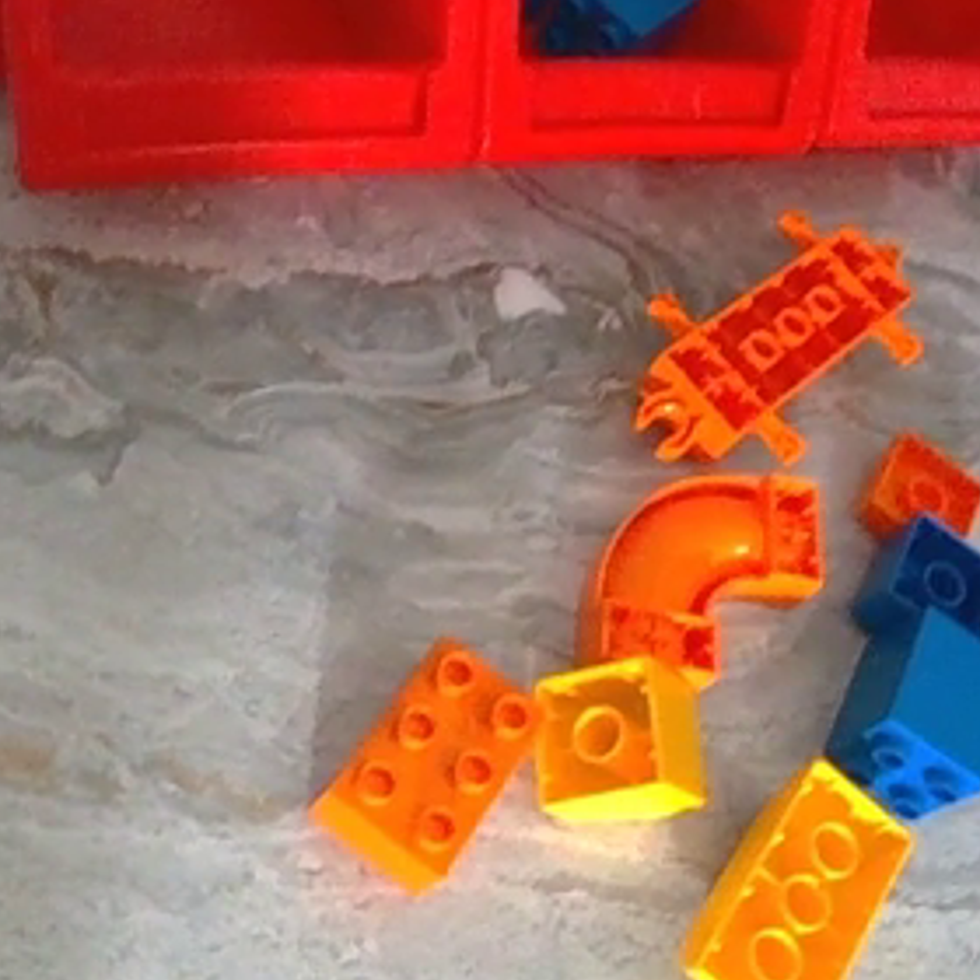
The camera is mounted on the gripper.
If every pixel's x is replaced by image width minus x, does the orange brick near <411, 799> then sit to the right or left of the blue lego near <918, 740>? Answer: right
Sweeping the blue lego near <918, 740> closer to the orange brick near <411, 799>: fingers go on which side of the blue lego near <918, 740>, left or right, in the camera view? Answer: right
